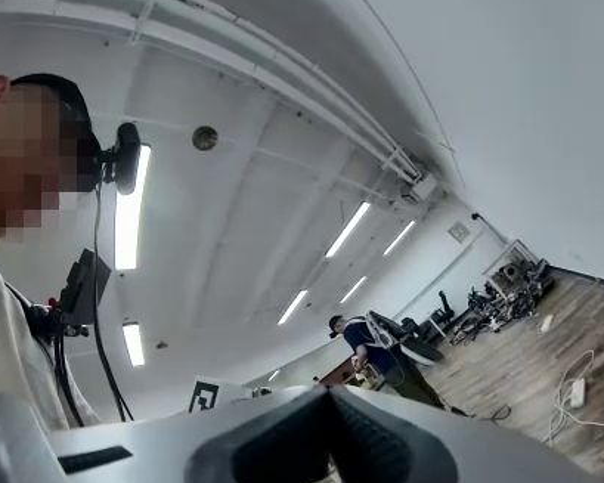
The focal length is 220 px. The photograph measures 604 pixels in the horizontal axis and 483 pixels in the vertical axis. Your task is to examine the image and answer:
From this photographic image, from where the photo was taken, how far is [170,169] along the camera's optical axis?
2.497m

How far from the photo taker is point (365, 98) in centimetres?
274.6

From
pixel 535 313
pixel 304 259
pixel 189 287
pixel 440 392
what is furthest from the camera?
pixel 304 259

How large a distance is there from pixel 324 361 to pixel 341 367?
19.76 inches

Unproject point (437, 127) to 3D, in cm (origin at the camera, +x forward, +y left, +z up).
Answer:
(198.8, -134.7, 122.2)

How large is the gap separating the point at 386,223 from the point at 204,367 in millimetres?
5636

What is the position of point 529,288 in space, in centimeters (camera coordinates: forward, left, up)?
(227.6, -332.2, -56.6)

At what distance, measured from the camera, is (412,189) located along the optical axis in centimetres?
409.5

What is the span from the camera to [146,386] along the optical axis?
367.0 cm

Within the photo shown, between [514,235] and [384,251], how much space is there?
3085mm

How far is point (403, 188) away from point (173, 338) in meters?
5.957

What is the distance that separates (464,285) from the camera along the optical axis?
454.7cm

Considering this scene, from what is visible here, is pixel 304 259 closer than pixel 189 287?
No

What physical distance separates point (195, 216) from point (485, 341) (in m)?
4.674

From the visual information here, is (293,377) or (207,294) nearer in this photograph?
(207,294)

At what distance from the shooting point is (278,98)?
248.5 centimetres

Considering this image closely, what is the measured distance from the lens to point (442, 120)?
1773 mm

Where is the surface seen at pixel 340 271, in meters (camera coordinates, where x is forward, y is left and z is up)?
(5.878, -1.023, -0.781)

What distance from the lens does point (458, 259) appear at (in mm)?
4683

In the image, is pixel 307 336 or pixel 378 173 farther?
pixel 307 336

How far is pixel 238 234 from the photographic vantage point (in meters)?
3.672

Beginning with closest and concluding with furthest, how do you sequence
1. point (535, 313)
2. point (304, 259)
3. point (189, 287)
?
point (535, 313), point (189, 287), point (304, 259)

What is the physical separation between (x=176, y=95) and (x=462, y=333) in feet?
18.880
